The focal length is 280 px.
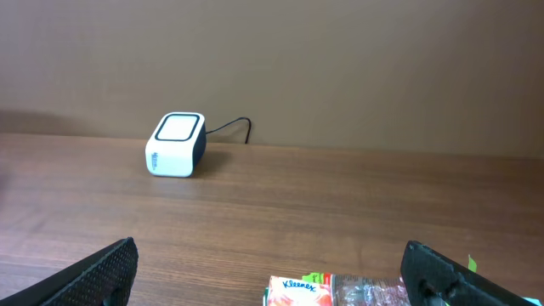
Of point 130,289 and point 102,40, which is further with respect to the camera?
point 102,40

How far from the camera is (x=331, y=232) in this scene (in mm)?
377

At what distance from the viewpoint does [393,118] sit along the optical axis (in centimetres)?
59.2

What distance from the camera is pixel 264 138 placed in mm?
646

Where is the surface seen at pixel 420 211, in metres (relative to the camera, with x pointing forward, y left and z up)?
(0.418, -0.230, -0.090)

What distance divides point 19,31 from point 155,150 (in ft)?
1.457

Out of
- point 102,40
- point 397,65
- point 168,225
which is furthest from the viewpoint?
point 102,40

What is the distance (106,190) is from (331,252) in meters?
0.382

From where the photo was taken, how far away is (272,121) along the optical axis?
62.7cm

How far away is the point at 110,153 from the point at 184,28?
1.022 ft

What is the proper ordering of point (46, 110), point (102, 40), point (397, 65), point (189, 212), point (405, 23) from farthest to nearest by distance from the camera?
1. point (46, 110)
2. point (102, 40)
3. point (397, 65)
4. point (405, 23)
5. point (189, 212)

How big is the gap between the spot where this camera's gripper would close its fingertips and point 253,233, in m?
0.291

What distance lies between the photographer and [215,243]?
35.8 cm

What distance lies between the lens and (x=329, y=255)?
0.340 meters

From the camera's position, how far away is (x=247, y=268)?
12.71 inches

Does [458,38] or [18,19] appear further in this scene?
[18,19]

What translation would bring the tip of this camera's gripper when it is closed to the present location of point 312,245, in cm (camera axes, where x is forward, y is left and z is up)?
(26.0, -5.6, -8.5)

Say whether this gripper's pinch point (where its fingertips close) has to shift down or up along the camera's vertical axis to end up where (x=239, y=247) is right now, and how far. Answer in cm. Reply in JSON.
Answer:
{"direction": "down", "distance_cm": 8.7}

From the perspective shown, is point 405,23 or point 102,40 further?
point 102,40

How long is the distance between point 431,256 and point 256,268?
27.3 centimetres

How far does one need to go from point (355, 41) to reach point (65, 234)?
1.896ft

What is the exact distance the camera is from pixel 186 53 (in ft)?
1.909

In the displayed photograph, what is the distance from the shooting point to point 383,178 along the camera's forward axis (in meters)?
0.504

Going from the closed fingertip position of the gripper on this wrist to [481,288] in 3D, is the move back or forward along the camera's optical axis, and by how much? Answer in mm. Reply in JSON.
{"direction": "back", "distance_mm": 33}

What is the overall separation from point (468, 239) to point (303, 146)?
1.188 feet

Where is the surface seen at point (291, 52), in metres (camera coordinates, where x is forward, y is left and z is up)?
(0.557, -0.046, 0.202)

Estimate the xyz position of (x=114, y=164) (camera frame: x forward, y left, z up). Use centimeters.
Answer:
(55.6, 31.4, -2.5)
